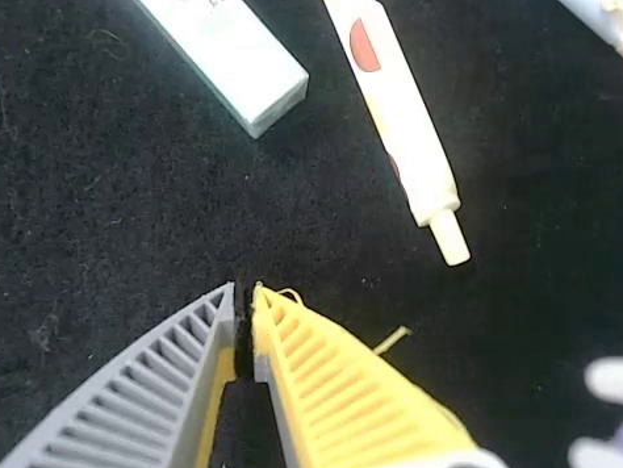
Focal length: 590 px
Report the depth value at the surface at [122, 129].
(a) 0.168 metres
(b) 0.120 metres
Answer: (a) 0.168 metres
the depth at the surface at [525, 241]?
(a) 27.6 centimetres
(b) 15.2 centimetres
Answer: (b) 15.2 centimetres
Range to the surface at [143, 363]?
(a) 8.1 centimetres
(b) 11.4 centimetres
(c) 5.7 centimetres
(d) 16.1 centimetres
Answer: (b) 11.4 centimetres
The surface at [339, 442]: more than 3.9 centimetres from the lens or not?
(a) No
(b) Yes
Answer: (b) Yes
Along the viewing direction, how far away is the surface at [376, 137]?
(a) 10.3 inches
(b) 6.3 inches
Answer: (b) 6.3 inches
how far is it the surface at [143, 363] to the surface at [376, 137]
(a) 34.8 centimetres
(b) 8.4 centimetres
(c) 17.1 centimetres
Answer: (b) 8.4 centimetres
